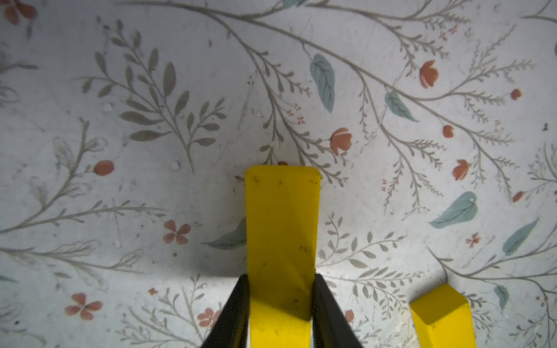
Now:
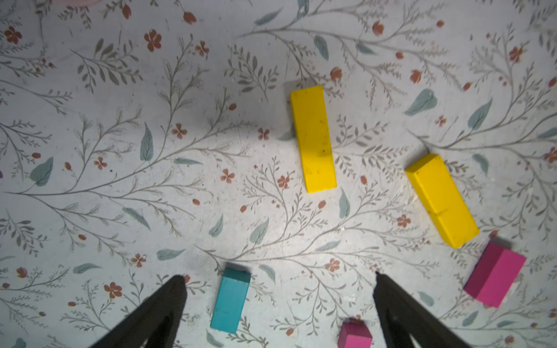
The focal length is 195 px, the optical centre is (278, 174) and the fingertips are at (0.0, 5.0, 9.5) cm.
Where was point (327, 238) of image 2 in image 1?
out of view
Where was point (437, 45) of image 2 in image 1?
[501, 128]
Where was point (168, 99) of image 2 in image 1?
out of view
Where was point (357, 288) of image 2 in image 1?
out of view
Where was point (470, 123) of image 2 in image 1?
[506, 246]
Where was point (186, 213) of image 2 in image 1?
out of view
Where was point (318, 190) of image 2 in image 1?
out of view
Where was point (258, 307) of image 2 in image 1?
out of view
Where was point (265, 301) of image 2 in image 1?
out of view
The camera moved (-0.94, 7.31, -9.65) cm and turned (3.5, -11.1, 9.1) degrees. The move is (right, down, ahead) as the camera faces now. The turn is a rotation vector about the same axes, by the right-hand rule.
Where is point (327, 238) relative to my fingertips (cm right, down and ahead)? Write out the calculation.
Match in image 1: out of view, so can't triangulate
Depth ≈ 20.7 cm
Right of the camera ≈ 5.2 cm
Down from the camera ≈ 6.4 cm
From the fingertips = (right, down, depth) - fingertips = (5.2, 6.4, 20.7) - (0.0, 5.0, 9.5) = (5.2, 1.4, 11.2) cm
Is that point where the fingertips would close? no
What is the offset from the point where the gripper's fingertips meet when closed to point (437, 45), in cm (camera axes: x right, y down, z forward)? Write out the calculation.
Match in image 1: (501, 128)
Lens distortion: small
Without the rotation = (501, 128) rotated by (-3.5, 11.1, -9.1) degrees = (594, 81)
Disparity in x = 594 - 437 = 157 px
Pixels from centre = 594 - 278 = 316 px
Depth = (focal length · move right - pixels from centre · move ahead) / disparity = (195 · (-0.94) - 316 · (-9.65)) / 157 = (-183.3 - (-3049.4)) / 157 = 2866.1 / 157 = 18.3 cm
Right of the camera ≈ 15.0 cm
Down from the camera ≈ -11.3 cm
From the fingertips = (right, down, depth) - fingertips = (15.0, -11.3, 18.3) - (0.0, 5.0, 9.5) = (15.0, -16.3, 8.8) cm
Is that point where the fingertips would close? no
